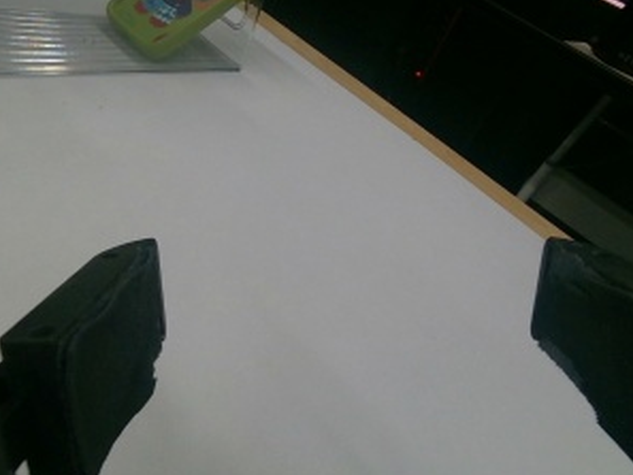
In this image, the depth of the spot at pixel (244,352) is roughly 0.208 m.
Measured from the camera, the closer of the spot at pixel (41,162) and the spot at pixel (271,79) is the spot at pixel (41,162).
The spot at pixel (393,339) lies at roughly 0.253 m from the camera.
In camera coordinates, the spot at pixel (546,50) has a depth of 1.021 m.
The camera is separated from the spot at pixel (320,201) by 0.322 m.
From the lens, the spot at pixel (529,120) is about 1.613 m away.
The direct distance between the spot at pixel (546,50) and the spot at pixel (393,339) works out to 1.015 m.
